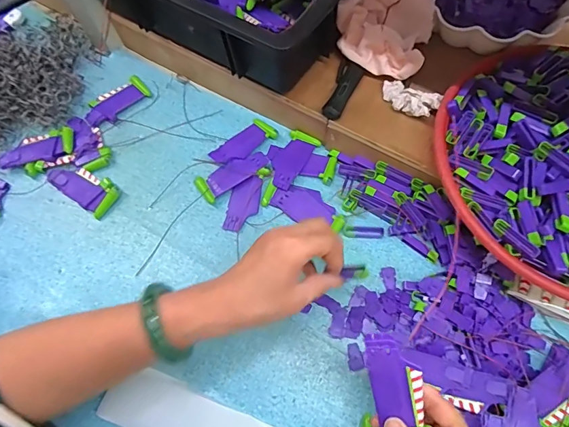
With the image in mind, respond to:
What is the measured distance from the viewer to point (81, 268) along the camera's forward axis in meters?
0.47

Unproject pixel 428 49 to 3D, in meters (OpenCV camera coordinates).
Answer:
(0.189, -0.215, 0.503)

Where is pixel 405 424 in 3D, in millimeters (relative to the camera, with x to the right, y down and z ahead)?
(90, 157, 286)

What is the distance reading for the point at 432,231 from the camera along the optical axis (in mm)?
439

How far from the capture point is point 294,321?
0.43 meters

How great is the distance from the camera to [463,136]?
16.23 inches

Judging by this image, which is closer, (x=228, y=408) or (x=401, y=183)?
(x=228, y=408)

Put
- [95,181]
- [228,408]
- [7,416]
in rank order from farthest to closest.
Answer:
[95,181], [228,408], [7,416]

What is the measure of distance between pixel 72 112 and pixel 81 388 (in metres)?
0.38

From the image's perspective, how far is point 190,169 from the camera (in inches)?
20.01

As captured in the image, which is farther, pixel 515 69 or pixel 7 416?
pixel 515 69

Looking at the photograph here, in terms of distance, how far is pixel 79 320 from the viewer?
33.9 centimetres

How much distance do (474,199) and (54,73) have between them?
556 millimetres

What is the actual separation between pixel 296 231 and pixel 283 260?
0.03 m

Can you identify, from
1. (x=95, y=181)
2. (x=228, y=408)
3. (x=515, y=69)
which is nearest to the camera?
(x=228, y=408)

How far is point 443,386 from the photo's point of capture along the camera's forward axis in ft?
1.21

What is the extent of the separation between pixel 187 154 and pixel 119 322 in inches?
9.57

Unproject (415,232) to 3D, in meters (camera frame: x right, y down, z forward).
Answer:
(0.153, 0.022, 0.449)

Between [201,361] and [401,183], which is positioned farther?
[401,183]

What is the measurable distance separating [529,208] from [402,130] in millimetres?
162

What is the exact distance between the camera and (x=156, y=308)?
1.089 feet

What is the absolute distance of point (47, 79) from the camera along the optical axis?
1.789 ft

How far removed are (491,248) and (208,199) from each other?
32.0 centimetres
